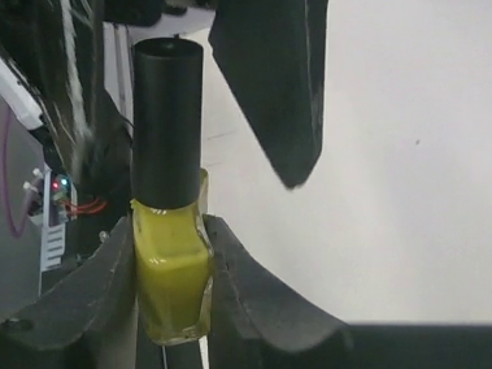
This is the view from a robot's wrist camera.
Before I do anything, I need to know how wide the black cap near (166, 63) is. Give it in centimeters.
1.4 cm
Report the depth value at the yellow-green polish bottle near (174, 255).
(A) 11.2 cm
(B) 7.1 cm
(A) 11.2 cm
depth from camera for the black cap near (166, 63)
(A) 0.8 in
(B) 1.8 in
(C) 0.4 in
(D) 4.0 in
(D) 4.0 in
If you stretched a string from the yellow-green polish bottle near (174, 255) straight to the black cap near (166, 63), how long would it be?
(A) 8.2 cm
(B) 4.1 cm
(B) 4.1 cm
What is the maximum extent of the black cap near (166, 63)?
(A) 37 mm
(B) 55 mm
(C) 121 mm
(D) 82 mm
(A) 37 mm
